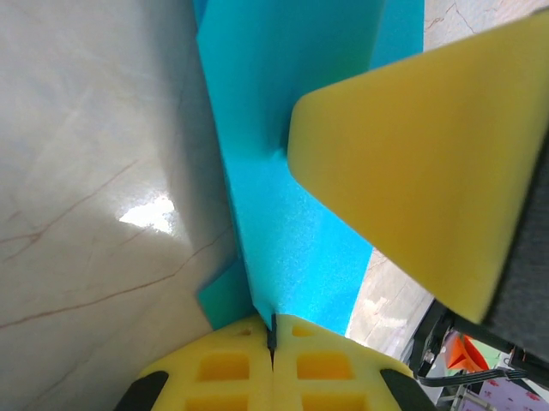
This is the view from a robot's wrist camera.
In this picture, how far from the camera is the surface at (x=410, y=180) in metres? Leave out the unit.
0.044
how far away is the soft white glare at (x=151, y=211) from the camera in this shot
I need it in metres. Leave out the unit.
0.057
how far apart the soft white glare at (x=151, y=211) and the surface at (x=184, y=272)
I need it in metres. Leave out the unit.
0.016
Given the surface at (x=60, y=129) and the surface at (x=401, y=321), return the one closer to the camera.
surface at (x=60, y=129)
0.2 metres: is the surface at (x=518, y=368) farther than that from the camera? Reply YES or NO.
YES
